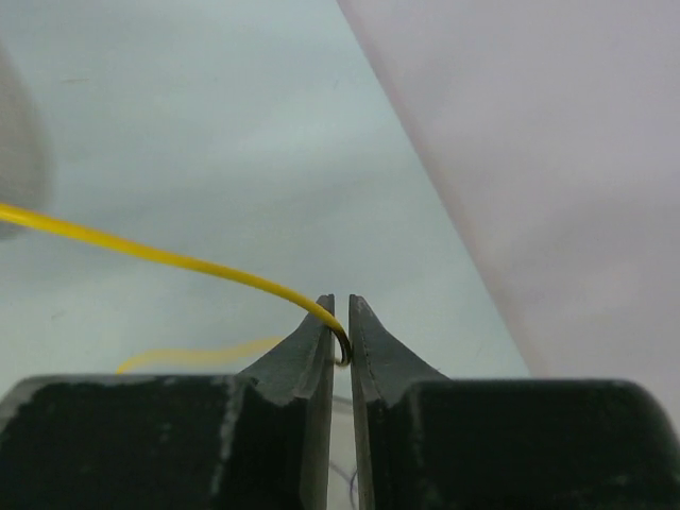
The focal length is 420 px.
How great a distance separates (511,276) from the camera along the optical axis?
1.767 ft

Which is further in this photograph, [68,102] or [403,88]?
[403,88]

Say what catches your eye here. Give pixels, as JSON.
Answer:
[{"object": "cable", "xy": [160, 254]}]

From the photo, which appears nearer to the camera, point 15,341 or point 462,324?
point 15,341

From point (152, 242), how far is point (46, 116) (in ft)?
0.514

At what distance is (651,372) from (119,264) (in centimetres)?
54.7

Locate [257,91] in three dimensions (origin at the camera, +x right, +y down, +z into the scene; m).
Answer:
(-0.107, -0.203, 0.506)

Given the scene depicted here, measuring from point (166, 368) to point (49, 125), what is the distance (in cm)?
25.5

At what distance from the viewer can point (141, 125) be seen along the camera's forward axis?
0.428 metres

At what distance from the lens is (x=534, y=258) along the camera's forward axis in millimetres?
504

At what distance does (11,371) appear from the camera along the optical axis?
12.48 inches

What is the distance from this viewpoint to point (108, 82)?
428mm

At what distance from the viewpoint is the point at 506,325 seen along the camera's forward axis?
1.829 feet

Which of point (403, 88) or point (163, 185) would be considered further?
point (403, 88)

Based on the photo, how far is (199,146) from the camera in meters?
0.449

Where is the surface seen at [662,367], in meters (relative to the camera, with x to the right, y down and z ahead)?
(0.329, 0.113, 0.425)

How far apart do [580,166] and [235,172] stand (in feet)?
1.206

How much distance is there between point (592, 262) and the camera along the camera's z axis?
45.1 centimetres
